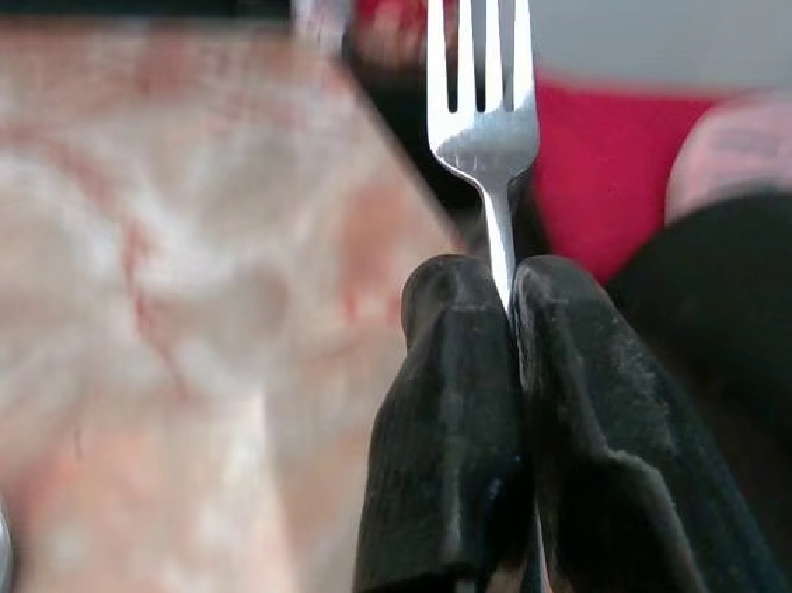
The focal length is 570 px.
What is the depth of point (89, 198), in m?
0.356
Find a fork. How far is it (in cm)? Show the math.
Position in the image: (488, 146)
Edge pixels: (428, 136), (538, 131)
Size in pixels = sqrt((538 - 428)^2 + (136 - 131)^2) = 110 px
True size: about 2.4 cm
Distance from the camera = focal length * true size / size in pixels = 570 * 2.4 / 110 = 12.4 cm
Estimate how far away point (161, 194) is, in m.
0.368
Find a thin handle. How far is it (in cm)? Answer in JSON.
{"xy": [496, 209], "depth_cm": 11.3}
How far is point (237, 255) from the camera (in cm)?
31.8
